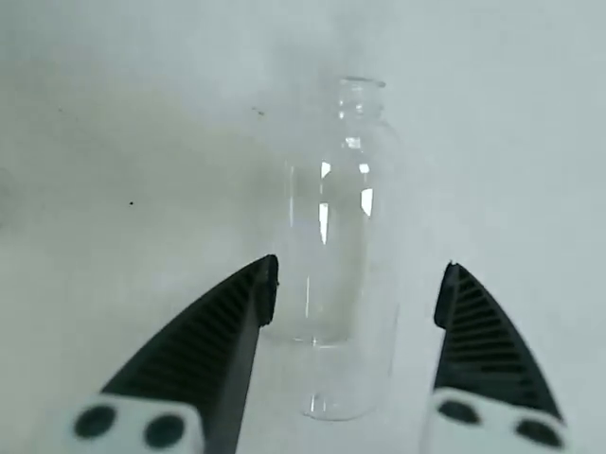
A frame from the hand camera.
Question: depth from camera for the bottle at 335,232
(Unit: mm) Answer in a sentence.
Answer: The bottle at 335,232 appears at a camera distance of 164 millimeters.

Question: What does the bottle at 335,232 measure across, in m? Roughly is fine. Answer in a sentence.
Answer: Edge to edge, the bottle at 335,232 spans 0.05 meters.

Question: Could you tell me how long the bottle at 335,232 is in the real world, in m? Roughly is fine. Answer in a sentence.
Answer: Tip to tip, the bottle at 335,232 measures about 0.14 meters.

